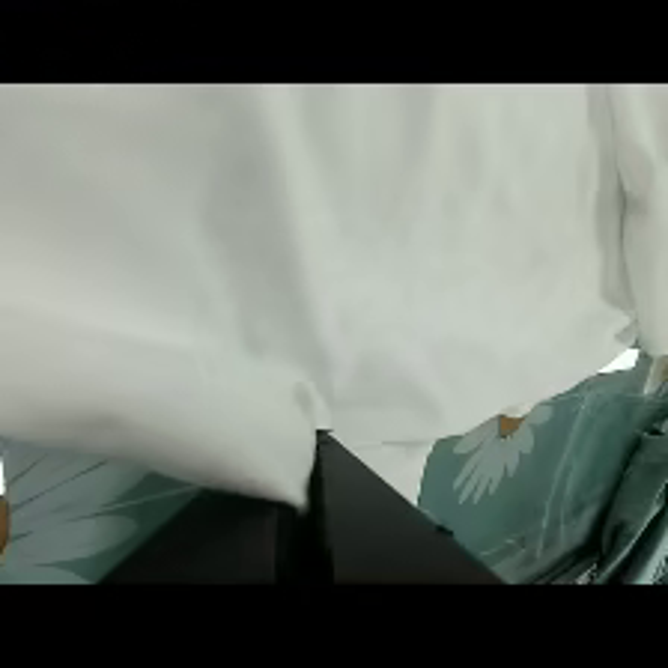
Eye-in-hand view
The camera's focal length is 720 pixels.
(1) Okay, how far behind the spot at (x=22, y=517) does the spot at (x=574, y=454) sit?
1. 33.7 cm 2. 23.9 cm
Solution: 1
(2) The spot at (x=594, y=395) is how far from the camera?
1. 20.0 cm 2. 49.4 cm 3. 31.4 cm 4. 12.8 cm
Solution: 2
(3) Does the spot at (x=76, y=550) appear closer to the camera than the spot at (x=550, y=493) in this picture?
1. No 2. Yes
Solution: 2
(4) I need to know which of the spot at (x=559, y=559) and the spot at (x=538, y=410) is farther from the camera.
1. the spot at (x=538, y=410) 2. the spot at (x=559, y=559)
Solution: 2
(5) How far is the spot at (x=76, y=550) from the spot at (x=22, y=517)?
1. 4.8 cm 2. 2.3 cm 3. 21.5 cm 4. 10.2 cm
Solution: 2
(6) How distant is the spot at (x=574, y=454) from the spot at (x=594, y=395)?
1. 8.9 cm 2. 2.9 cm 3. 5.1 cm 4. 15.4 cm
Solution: 3
